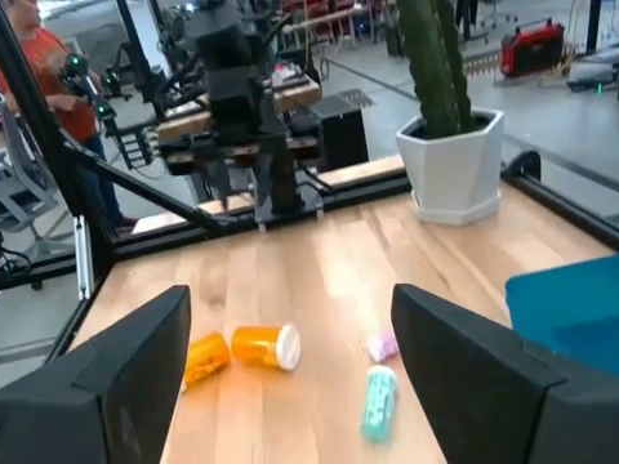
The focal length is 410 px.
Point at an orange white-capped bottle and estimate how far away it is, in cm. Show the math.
Location: (266, 347)
Edges: (231, 348), (299, 348)
Apparent size = 299 - 231 = 68 px
Real size ≈ 7.8 cm
Distance from the camera = focal length * real size / apparent size = 410 * 7.8 / 68 = 47.0 cm
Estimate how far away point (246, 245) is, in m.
0.74
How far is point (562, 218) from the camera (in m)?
0.57
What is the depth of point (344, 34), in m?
5.79
